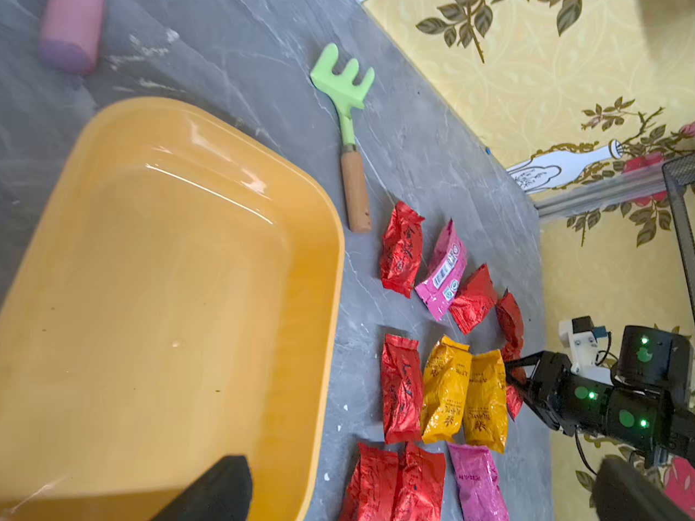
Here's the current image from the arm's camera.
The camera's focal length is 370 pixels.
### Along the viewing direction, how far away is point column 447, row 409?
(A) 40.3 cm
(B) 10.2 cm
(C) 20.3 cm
A

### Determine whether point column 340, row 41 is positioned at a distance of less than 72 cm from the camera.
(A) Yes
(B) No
A

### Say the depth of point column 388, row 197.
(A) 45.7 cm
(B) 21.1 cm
A

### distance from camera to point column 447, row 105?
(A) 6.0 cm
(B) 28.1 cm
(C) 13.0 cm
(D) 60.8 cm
D

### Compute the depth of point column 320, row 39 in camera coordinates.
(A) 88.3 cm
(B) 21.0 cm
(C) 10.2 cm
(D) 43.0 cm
D

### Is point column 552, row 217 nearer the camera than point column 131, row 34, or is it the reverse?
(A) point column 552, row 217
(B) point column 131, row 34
B

